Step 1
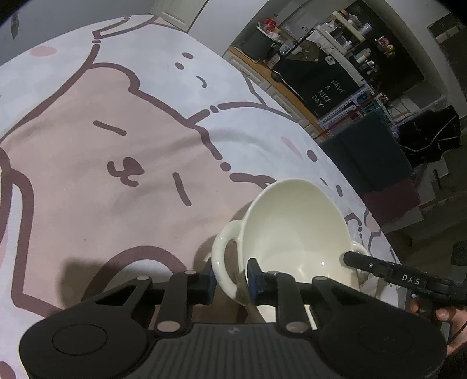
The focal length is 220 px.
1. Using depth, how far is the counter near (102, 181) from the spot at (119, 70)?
16.8 cm.
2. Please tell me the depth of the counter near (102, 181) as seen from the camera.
16.6 cm.
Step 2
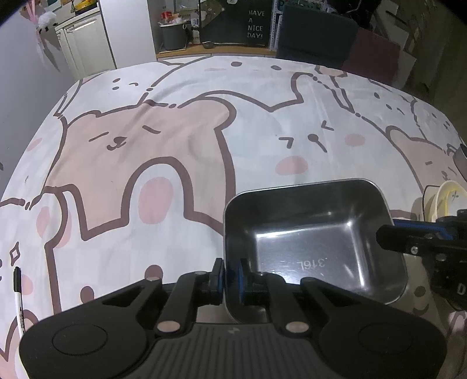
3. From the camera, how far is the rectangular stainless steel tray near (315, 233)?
20.2 cm.
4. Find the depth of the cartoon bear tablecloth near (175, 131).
29.5 cm.
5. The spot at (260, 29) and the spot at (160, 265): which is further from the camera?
The spot at (260, 29).
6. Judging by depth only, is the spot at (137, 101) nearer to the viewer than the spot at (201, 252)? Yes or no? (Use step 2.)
No.
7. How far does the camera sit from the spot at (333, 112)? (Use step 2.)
33.4 cm.
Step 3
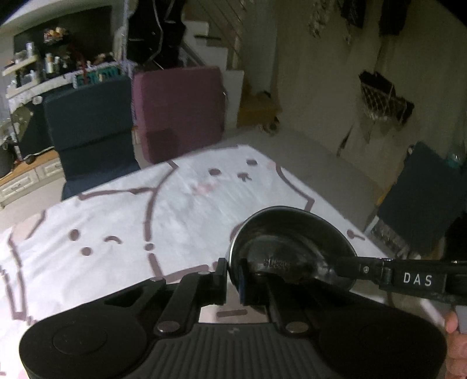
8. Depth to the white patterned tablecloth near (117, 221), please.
30.1 cm.
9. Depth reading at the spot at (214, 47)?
153.0 cm.
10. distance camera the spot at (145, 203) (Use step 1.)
18.3 cm.
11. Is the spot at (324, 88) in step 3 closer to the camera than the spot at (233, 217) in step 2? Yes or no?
No.
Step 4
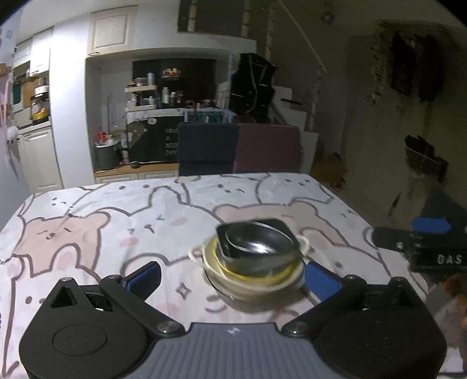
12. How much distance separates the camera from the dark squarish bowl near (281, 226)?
40.6 cm.
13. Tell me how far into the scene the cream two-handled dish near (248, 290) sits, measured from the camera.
33.1 cm.
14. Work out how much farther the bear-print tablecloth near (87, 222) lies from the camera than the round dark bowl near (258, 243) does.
11.8 cm.
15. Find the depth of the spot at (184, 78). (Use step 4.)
194.4 cm.
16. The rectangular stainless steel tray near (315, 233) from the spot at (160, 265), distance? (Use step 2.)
15.7 cm.
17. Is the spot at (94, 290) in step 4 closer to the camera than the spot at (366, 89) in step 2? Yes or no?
Yes.
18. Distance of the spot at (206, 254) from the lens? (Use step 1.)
19.9 cm.
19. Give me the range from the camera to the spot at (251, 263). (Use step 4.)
34.3 cm.
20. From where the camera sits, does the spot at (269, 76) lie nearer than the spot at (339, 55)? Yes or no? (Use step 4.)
Yes.
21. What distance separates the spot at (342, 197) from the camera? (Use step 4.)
255.7 cm.
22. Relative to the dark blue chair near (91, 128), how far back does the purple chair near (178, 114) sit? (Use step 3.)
87.5 cm.
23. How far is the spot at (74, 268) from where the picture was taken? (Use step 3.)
23.5 cm.
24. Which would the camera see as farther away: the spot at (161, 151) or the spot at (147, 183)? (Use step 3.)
The spot at (161, 151).
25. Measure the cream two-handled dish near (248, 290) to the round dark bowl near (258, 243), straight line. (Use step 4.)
9.6 cm.
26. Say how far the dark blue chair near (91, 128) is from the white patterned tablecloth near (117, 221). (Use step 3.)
70.2 cm.
